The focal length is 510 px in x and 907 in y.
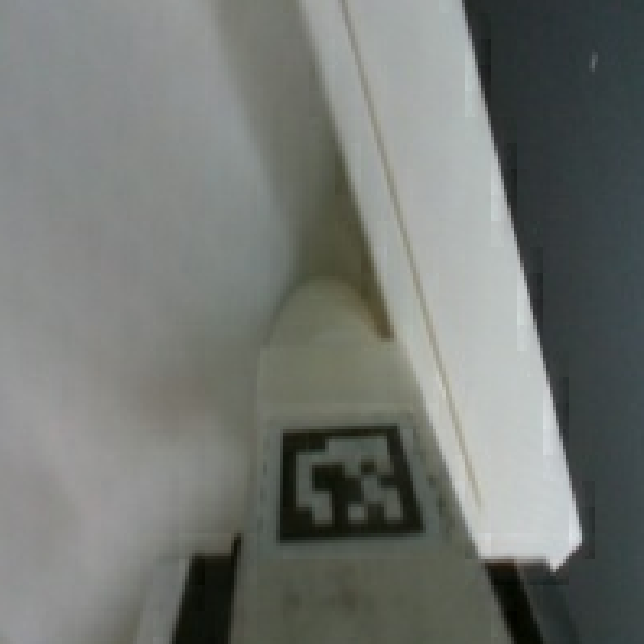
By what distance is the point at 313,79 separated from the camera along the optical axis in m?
0.13

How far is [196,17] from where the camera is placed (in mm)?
121

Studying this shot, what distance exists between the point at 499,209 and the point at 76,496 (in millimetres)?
116

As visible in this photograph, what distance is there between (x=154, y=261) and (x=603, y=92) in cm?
12.0

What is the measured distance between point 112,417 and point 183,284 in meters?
0.03

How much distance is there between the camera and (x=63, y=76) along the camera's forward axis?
0.12 m

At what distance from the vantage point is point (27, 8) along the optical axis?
0.12 metres

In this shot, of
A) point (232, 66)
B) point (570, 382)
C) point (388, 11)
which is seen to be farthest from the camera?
point (570, 382)

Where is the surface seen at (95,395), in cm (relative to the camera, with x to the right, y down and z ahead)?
(-5.9, 1.1, 13.5)

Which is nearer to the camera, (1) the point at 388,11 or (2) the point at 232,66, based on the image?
(1) the point at 388,11

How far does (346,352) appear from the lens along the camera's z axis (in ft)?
0.33

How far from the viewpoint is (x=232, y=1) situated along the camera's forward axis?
121 millimetres

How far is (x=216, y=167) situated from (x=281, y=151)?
0.02 metres

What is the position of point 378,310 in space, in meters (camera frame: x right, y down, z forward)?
(0.013, -0.001, 0.120)

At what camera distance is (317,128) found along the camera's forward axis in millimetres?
129

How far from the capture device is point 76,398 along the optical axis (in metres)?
0.13

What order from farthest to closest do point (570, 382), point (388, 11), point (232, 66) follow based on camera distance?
1. point (570, 382)
2. point (232, 66)
3. point (388, 11)

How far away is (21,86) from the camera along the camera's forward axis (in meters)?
0.12

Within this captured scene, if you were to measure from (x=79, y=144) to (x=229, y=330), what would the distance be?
0.04 m

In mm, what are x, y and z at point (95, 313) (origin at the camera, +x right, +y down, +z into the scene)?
(-58, -1, 131)

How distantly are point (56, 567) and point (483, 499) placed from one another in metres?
0.11

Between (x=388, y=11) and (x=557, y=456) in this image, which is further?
(x=557, y=456)

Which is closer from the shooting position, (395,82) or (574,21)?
(395,82)
